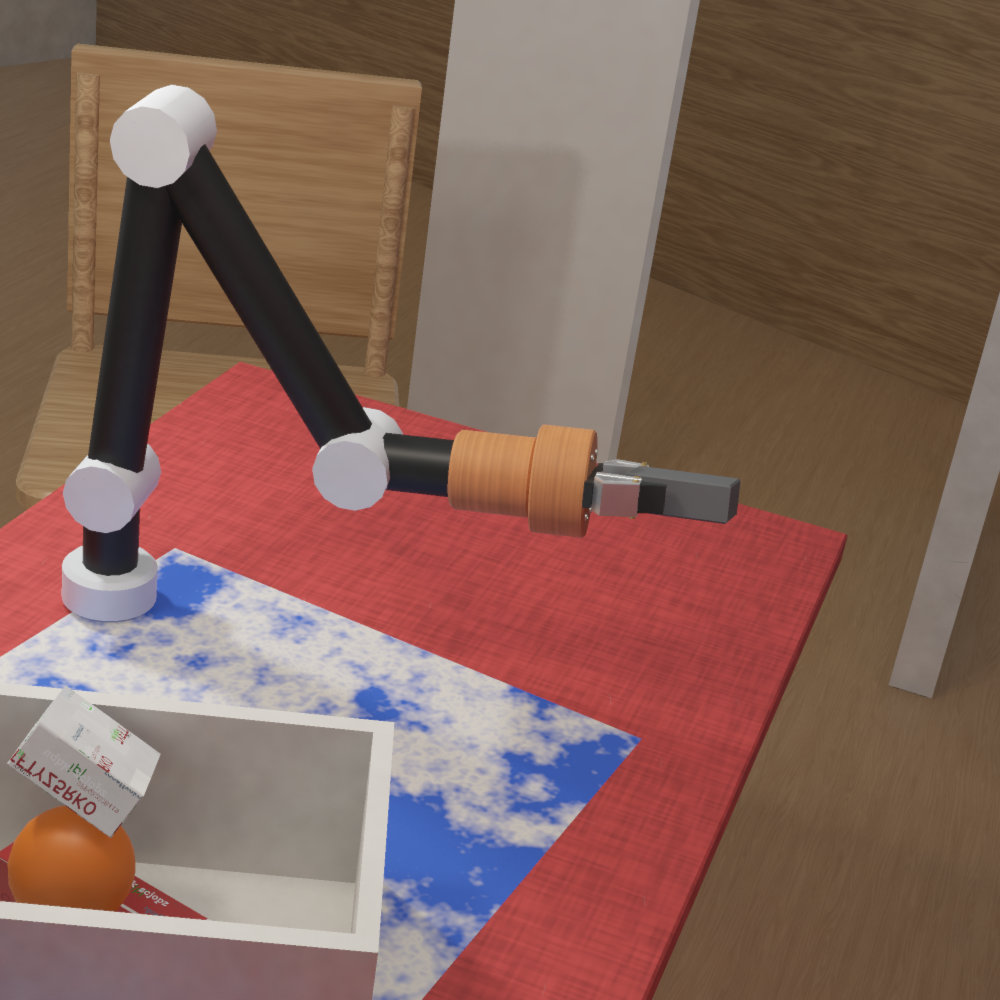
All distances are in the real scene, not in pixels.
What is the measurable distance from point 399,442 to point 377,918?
428 mm

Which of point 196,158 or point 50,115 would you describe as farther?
point 50,115

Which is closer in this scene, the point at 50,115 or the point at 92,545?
the point at 92,545

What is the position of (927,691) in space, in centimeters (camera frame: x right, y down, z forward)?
(64.6, 28.9, 264.8)

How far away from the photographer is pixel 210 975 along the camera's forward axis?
89.1cm

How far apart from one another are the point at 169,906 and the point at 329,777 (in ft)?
0.40

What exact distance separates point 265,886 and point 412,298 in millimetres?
2806

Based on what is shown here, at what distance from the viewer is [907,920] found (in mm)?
2192

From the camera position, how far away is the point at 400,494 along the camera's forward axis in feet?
5.17

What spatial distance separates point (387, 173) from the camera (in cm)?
218.5

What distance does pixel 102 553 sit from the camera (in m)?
1.32

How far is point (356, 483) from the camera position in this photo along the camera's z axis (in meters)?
1.24

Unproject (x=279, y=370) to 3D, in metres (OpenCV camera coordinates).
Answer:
(-0.154, -0.091, 1.225)

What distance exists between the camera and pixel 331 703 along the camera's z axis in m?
1.28

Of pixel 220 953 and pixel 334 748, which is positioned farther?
pixel 334 748

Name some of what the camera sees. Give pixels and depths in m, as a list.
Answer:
- block [694,494]: 1.212 m

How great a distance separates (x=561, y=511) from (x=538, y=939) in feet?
0.97

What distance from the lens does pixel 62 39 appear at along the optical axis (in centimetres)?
507.6
